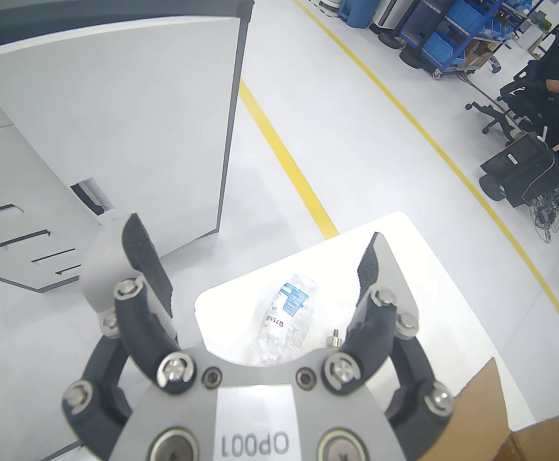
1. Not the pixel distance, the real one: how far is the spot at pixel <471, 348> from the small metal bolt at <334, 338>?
359 mm
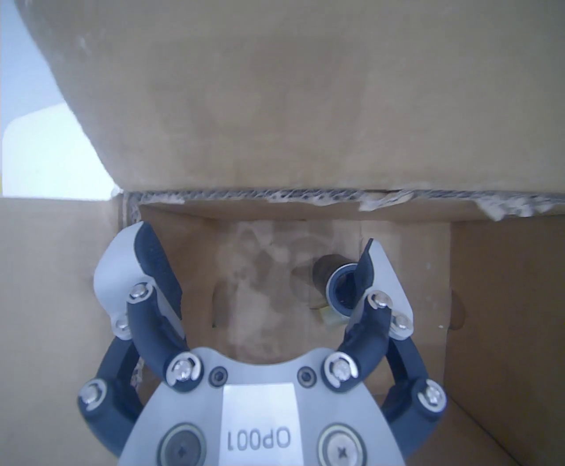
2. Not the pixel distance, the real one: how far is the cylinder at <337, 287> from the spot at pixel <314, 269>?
61 mm
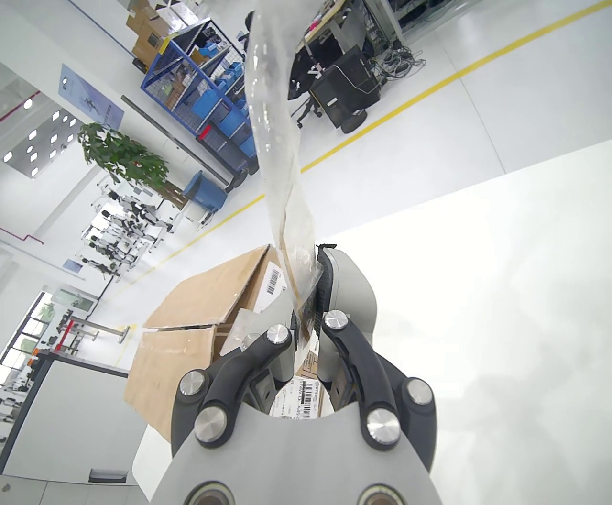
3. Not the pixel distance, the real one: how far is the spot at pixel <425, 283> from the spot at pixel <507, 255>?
96 mm
